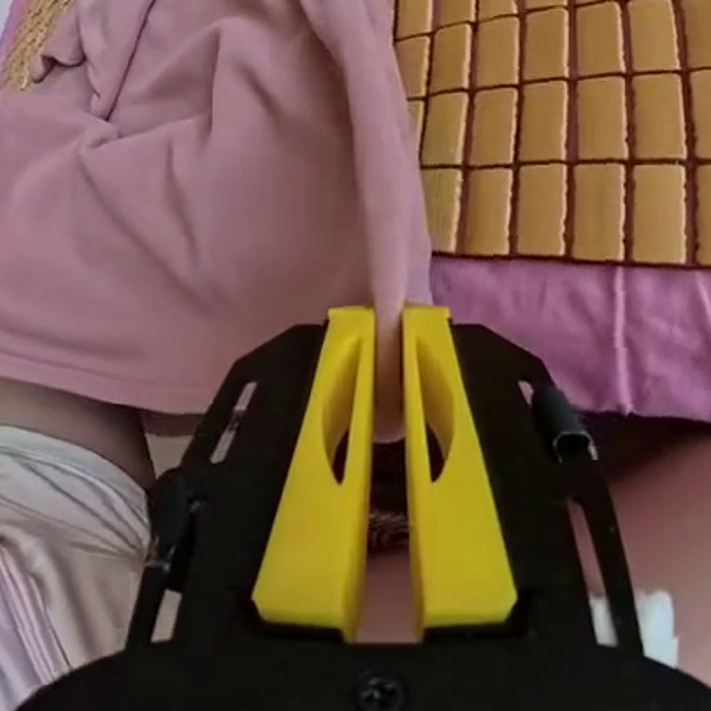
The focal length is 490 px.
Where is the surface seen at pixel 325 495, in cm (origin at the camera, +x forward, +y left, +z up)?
(7.5, 0.5, -2.2)

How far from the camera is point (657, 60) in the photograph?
15.7cm

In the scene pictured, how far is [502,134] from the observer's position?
7.86 inches

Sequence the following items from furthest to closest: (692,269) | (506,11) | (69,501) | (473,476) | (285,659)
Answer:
(69,501), (506,11), (692,269), (473,476), (285,659)

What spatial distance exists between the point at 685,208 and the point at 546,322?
0.07 metres

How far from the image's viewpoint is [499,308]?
0.692 feet

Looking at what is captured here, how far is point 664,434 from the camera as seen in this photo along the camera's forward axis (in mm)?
216

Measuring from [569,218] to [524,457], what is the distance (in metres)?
0.14

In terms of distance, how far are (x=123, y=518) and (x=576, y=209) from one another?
0.38m

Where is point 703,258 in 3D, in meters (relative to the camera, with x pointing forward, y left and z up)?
(0.153, -0.129, 0.033)

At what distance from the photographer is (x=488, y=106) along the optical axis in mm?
203

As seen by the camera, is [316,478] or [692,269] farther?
[692,269]

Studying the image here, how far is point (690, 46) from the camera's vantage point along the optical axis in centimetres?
14.8

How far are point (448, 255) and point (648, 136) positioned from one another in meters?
0.10

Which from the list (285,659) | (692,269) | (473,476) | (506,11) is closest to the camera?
(285,659)

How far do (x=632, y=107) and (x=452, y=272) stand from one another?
10.8cm

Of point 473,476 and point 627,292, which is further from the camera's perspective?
point 627,292

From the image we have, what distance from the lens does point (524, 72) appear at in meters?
0.19

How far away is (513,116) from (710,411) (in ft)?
0.51

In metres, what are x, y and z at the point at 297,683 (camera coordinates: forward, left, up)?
(0.049, 0.007, -0.037)

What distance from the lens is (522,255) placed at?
0.20 m

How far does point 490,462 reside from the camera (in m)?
0.08
